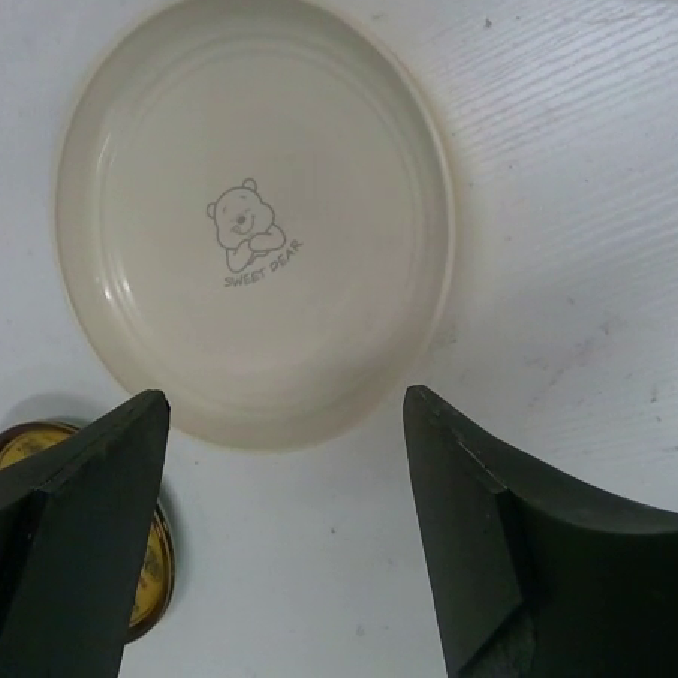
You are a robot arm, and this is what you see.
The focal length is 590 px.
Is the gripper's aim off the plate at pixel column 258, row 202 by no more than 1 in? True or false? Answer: False
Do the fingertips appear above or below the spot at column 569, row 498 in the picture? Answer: In the picture, the fingertips are above the spot at column 569, row 498.
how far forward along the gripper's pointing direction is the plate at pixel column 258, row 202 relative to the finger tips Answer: It's 5.6 in.
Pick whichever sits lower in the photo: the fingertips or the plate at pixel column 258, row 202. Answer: The fingertips are lower in the photo.
